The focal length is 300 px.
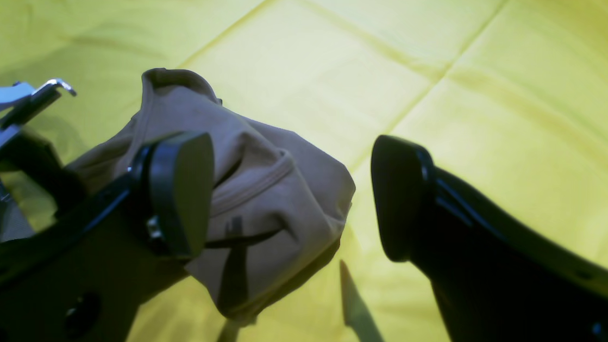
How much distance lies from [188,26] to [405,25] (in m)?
0.277

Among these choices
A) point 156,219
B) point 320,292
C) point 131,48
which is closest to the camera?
point 156,219

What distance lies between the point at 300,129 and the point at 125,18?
0.276m

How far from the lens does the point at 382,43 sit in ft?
1.226

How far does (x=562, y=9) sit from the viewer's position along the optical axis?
0.419 meters

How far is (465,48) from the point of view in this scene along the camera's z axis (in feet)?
1.237

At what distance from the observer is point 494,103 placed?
1.128 feet

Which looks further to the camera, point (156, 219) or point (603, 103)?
point (603, 103)

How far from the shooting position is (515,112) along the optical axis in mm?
340

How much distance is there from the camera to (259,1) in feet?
1.282

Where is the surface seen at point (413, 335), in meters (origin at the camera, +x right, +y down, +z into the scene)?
(0.088, 0.132, 0.244)

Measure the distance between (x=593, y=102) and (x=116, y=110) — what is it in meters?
0.538

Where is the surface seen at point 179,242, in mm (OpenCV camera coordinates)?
(-33, 19, 78)

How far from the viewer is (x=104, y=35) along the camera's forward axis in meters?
0.356

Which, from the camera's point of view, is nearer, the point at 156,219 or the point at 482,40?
the point at 156,219

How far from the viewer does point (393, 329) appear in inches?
9.64

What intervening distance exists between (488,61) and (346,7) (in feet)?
0.620

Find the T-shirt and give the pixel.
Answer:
[276, 190]
